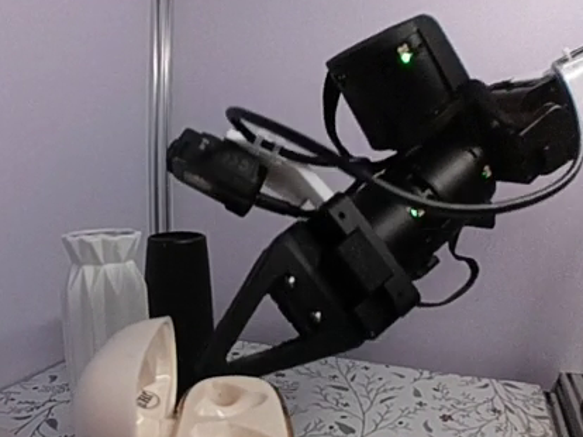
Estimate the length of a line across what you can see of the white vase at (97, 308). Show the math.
True size ≈ 7.4 cm
Opposite edges: (62, 308), (147, 308)
Size in the image = 147 - 62 = 85 px
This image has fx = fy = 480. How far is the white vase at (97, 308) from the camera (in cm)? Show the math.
Depth = focal length × true size / size in the image = 480 × 7.4 / 85 = 41.8 cm
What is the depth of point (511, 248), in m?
0.648
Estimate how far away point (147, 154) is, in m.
0.878
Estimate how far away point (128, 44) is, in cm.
78.6
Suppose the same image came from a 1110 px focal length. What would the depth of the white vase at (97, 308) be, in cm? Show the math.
Depth = focal length × true size / size in the image = 1110 × 7.4 / 85 = 96.6 cm
